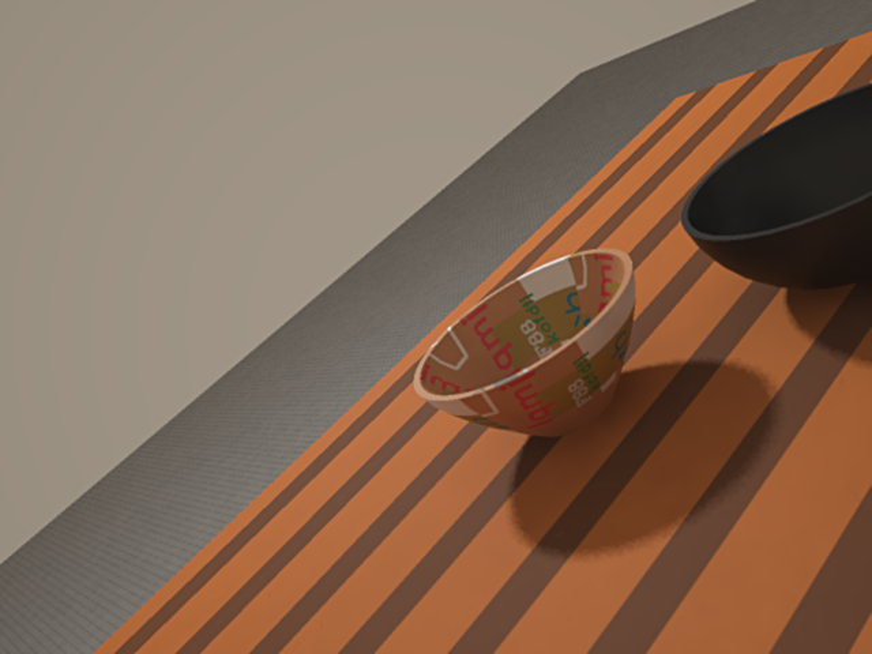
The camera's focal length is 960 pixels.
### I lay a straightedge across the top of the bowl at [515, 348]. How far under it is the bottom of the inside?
4 centimeters

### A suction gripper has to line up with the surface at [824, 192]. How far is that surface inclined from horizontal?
47°

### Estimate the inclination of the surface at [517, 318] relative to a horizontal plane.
59°

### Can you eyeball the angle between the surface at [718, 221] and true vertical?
21°

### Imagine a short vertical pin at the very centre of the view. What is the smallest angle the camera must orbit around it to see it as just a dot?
73°

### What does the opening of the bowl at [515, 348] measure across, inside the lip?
10 centimeters

